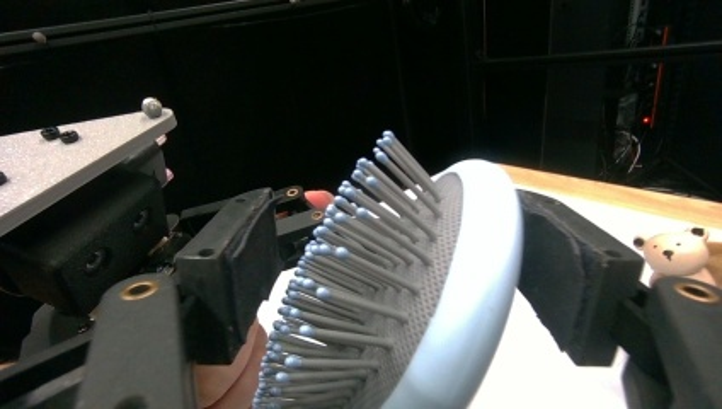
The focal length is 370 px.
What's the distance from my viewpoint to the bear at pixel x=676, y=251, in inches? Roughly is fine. Around 8 inches
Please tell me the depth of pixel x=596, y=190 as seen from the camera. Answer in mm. Around 506 millimeters
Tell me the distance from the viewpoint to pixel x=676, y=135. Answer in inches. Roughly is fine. Around 63 inches
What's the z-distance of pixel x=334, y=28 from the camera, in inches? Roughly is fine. Around 47 inches
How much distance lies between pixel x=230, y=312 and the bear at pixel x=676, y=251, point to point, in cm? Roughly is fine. Around 24 centimeters
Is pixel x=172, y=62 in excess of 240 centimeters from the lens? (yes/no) No
